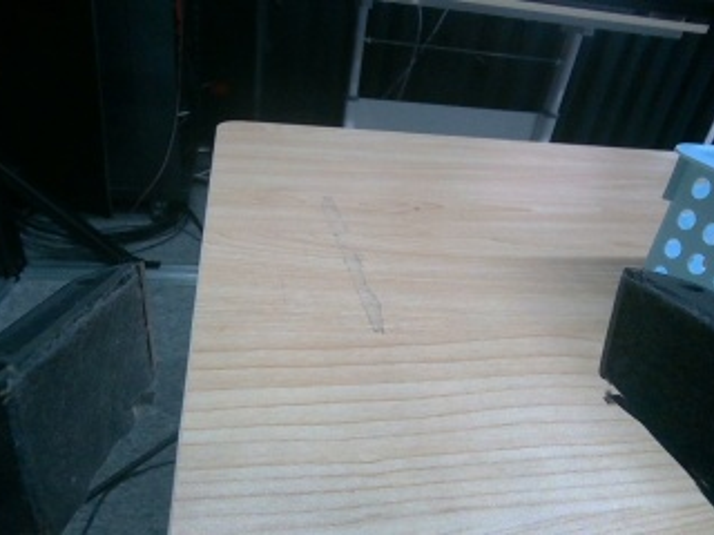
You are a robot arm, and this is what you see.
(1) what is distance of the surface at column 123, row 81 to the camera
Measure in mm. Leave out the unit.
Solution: 1082
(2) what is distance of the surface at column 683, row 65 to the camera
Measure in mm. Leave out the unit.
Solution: 1628
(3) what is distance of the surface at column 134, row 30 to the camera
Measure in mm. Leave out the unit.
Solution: 1039
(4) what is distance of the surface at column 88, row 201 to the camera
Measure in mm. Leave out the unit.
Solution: 1214
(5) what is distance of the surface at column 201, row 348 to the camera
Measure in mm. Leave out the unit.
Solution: 194
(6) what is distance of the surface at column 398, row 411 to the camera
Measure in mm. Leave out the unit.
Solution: 180
